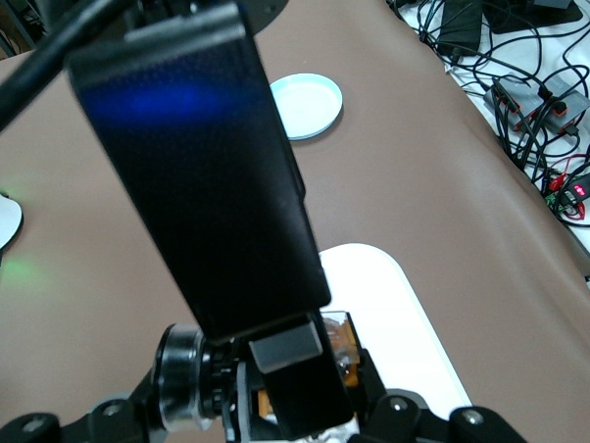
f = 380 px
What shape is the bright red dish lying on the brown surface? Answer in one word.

Round, though it's white or pale blue rather than red.

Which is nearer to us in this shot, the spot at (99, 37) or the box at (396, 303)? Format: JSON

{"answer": "spot at (99, 37)"}

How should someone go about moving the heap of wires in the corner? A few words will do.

Gently, without tugging connections loose.

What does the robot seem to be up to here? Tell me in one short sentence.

It seems to be holding or hovering over a white board-like object on the table, though the exact task isn't clear.

